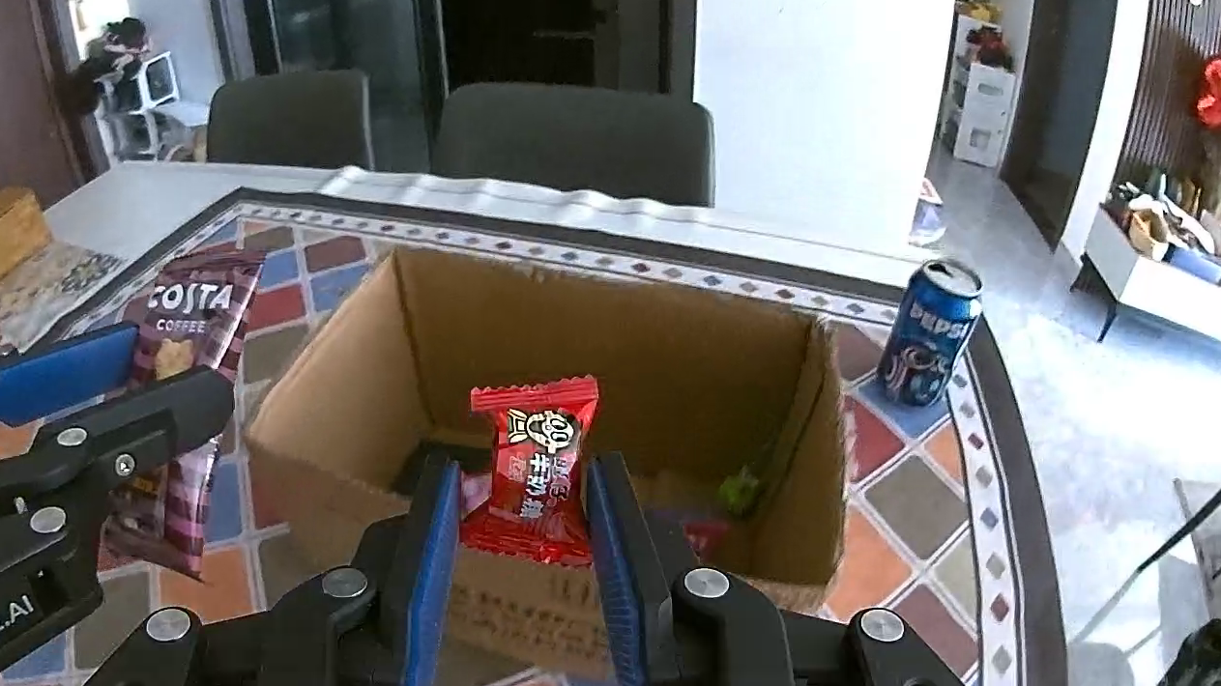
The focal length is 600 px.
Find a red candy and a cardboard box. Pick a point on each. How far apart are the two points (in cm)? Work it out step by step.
Red candy: at (533, 514), depth: about 11.0 cm
Cardboard box: at (705, 379), depth: about 29.9 cm
Difference in the image plane: about 9.3 cm
Depth difference = 29.9 - 11.0 = 18.9 cm
Straight-line distance = sqrt(difference in the image plane^2 + depth difference^2) = sqrt(9.3^2 + 18.9^2) = 21.1 cm
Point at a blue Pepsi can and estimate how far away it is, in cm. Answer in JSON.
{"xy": [941, 304], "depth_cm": 34.2}
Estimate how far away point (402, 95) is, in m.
1.759
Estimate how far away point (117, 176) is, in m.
0.955
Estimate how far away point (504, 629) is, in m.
0.244
